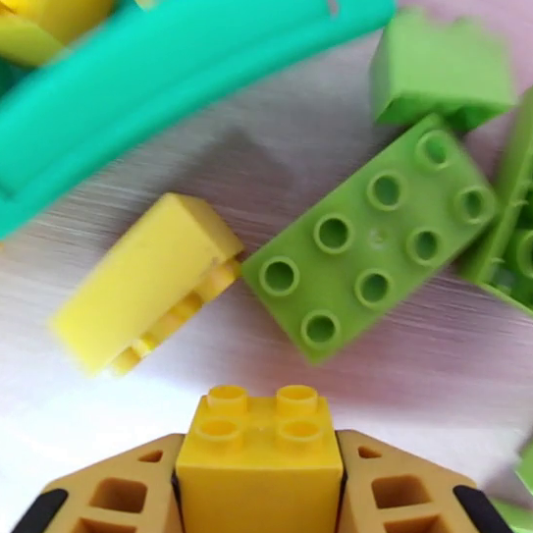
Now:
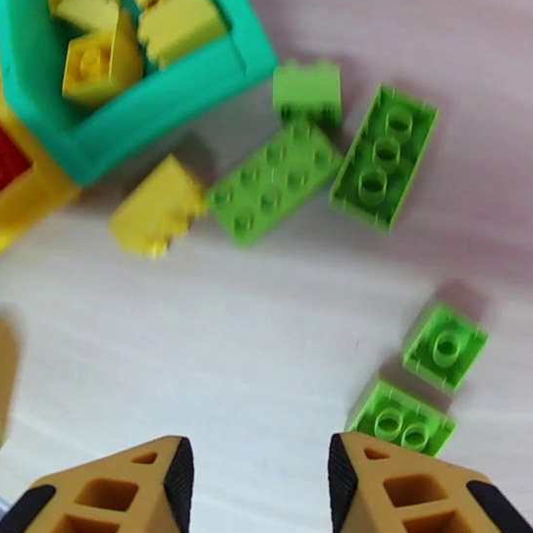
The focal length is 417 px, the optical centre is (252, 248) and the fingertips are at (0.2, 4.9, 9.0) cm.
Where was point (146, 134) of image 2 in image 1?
[118, 138]
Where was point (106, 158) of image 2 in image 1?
[38, 188]
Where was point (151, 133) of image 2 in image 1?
[128, 134]
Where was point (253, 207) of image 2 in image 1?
[342, 296]
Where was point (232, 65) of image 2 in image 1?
out of view
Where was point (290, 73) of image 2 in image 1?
[416, 30]
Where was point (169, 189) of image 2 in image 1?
[172, 260]
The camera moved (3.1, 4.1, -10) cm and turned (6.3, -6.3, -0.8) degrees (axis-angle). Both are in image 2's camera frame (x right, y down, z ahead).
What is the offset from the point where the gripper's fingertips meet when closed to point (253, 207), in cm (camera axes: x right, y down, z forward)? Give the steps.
In image 1: (342, 296)
Lens distortion: small
Without the rotation = (342, 296) rotated by (-6.3, 6.3, 0.8) degrees = (393, 347)
Parallax in x = 393 - 253 = 140 px
Pixels from centre = 393 - 252 = 141 px
Depth = (focal length * move right - pixels from centre * move ahead) / parallax = (417 * 3.1 - 141 * (-10)) / 140 = (1292.7 - (-1410)) / 140 = 2702.7 / 140 = 19.3 cm
Right of the camera = (x - centre x) * depth / focal length = (253 - 252) * 19.3 / 417 = 0.0 cm
Down from the camera = (y - centre y) * depth / focal length = (207 - 248) * 19.3 / 417 = -1.9 cm
From the fingertips = (right, down, depth) - fingertips = (0.0, -1.9, 19.3) - (0.2, 4.9, 9.0) = (-0.2, -6.8, 10.3) cm
If I closed now, would that point be between the fingertips? no
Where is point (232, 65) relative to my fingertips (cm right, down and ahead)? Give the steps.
In image 1: out of view, so can't triangulate
Depth by eye ≈ 18.0 cm
Right of the camera ≈ -1.0 cm
Down from the camera ≈ -8.5 cm
From the fingertips = (right, down, depth) - fingertips = (-1.0, -8.5, 18.0) - (0.2, 4.9, 9.0) = (-1.2, -13.4, 9.0) cm
If I closed now, would that point be between the fingertips? no
